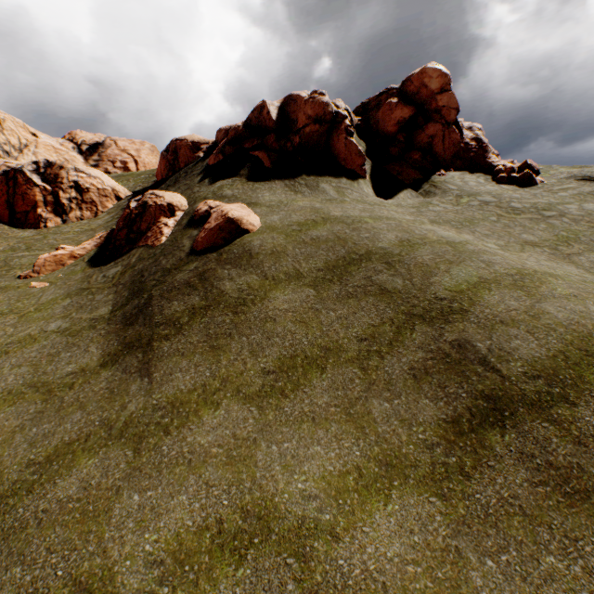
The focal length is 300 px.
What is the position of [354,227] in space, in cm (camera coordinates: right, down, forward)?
(260, -315, 1355)

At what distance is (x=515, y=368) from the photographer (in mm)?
7516

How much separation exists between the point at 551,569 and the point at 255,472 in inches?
215

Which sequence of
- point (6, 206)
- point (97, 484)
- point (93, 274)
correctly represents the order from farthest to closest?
point (6, 206) → point (93, 274) → point (97, 484)

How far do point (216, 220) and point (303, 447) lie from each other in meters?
10.4

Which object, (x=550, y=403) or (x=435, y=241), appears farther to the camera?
(x=435, y=241)

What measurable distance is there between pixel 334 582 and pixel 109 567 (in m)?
4.03

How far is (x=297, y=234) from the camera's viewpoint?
43.2 ft

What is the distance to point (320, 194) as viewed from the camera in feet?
58.8

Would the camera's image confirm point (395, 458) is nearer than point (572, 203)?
Yes

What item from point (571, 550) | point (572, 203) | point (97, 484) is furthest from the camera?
point (572, 203)

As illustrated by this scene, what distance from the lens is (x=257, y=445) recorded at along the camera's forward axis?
6.98 meters

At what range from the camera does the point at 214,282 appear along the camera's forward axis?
11234 millimetres

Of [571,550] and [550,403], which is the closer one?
[571,550]

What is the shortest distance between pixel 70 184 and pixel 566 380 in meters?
34.9

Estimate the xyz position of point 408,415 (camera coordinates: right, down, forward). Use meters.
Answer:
(2.77, 2.93, 7.36)

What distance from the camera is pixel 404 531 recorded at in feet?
18.4

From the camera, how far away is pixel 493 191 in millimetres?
20406

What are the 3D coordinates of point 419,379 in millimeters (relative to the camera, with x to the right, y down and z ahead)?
(3300, 2221, 8031)

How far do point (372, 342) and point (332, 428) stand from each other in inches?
115

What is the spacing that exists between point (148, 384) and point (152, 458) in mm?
2264

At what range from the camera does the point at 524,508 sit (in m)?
5.66

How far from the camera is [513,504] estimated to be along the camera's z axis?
5734mm
